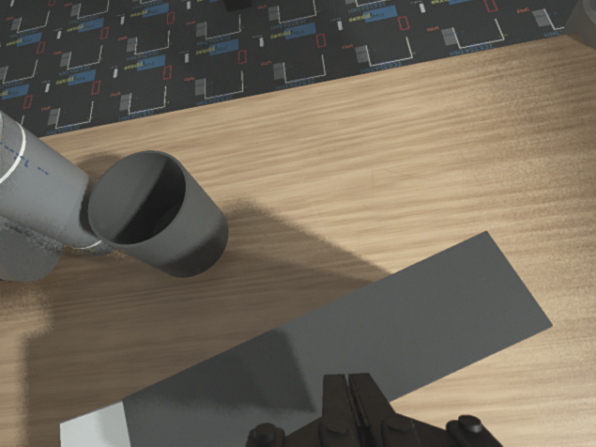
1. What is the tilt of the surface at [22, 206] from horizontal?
90°
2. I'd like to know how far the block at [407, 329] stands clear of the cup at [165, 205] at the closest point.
8.8 cm
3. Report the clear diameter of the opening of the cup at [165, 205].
6.4 cm
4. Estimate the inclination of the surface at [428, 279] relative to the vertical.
90°
